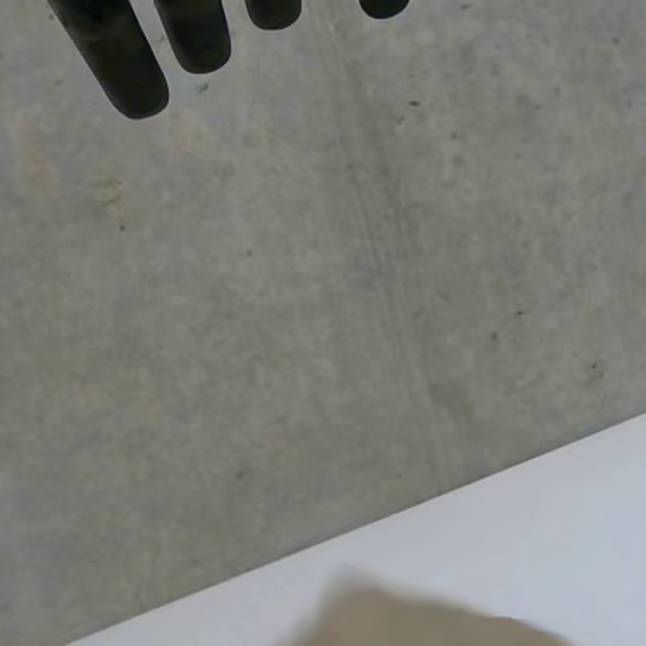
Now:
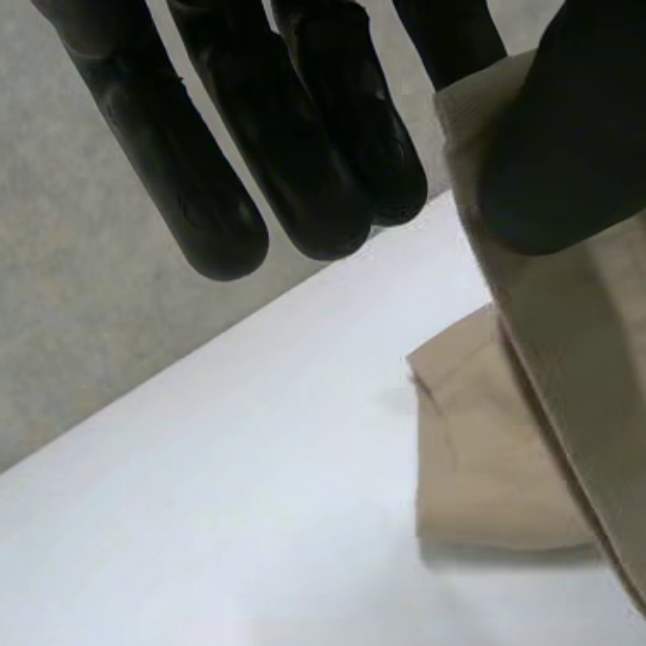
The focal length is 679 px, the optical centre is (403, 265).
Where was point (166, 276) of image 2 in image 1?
[245, 479]
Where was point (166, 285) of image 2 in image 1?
[242, 489]
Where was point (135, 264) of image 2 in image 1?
[216, 459]
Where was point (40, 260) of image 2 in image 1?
[121, 435]
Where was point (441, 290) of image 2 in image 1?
[559, 592]
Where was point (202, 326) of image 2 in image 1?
[268, 544]
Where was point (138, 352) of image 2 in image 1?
[192, 559]
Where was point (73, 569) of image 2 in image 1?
out of view
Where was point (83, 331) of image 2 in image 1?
[141, 522]
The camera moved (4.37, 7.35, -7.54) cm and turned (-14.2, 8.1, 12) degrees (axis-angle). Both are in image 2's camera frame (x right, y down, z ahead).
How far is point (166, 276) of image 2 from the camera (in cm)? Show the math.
Same point in image 1: (245, 479)
Lens distortion: small
Corrected for the turn = (245, 479) rotated by (14.2, -8.1, -12) degrees = (182, 347)
Parallax in y = 347 - 276 = 71 px
Pixels from centre = 347 - 265 = 82 px
Depth = (focal length * move down - pixels from centre * move ahead) / parallax = (679 * 7.35 - 82 * (-7.54)) / 71 = (4990.65 - (-618.28)) / 71 = 5608.93 / 71 = 79.0 cm
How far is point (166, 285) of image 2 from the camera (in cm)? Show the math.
Same point in image 1: (242, 489)
Lens distortion: small
Corrected for the turn = (242, 489) rotated by (14.2, -8.1, -12) degrees = (182, 357)
Parallax in y = 357 - 285 = 72 px
Pixels from centre = 357 - 265 = 92 px
Depth = (focal length * move down - pixels from centre * move ahead) / parallax = (679 * 7.35 - 92 * (-7.54)) / 72 = (4990.65 - (-693.68)) / 72 = 5684.33 / 72 = 78.9 cm
